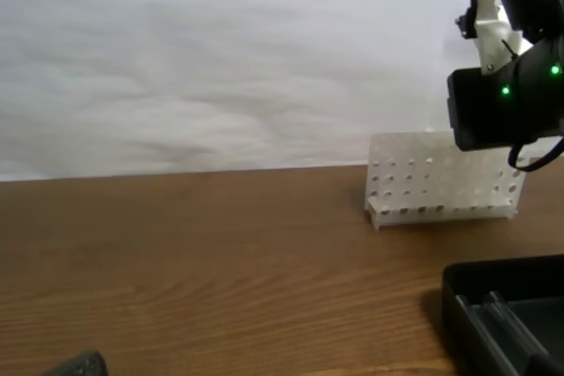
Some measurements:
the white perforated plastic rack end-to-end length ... 18.3 centimetres
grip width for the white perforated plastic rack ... 10.2 centimetres
